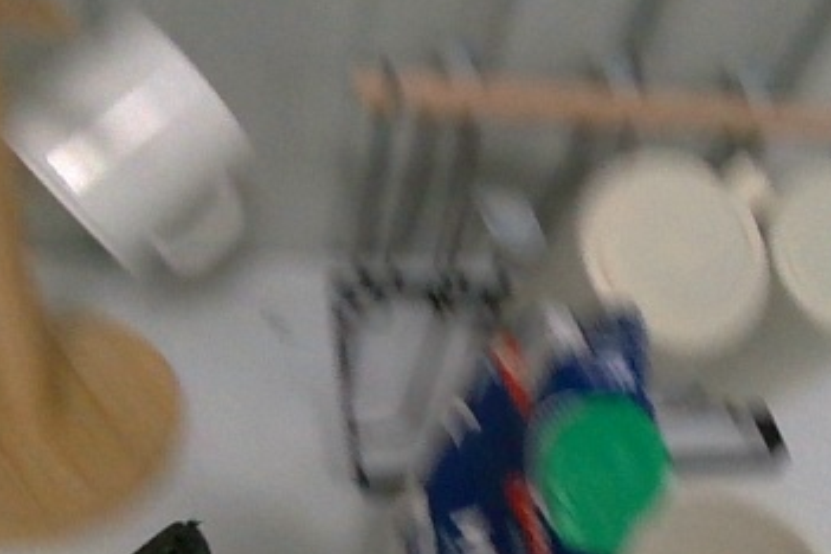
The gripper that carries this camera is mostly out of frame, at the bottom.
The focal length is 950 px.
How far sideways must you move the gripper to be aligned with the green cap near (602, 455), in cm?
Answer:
It comes to 1.8 cm right.
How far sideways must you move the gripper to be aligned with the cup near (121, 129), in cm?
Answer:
It comes to 13.3 cm left.
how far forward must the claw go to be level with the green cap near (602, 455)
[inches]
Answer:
3.7 in from the fingertips.
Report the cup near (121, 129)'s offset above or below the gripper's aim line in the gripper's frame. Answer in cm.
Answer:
Shift 3.2 cm down.
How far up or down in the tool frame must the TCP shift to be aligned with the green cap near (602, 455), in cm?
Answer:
It's 6.2 cm down.
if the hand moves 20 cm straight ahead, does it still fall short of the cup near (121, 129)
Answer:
yes
